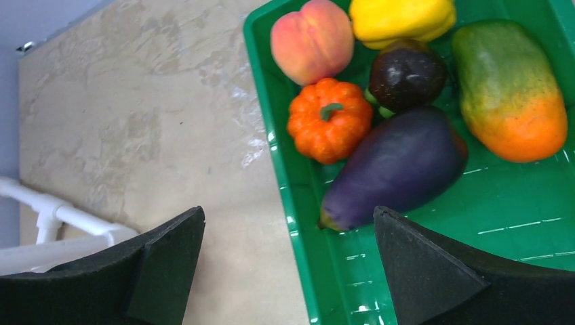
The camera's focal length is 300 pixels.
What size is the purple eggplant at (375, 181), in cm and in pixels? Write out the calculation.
True span ≈ 13.7 cm
Edges: (319, 219), (454, 129)
Apparent span = √((454 − 319)² + (219 − 129)²) = 162 px
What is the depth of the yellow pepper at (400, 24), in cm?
25.5
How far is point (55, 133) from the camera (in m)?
0.542
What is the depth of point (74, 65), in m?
0.533
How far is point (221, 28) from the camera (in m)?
0.398
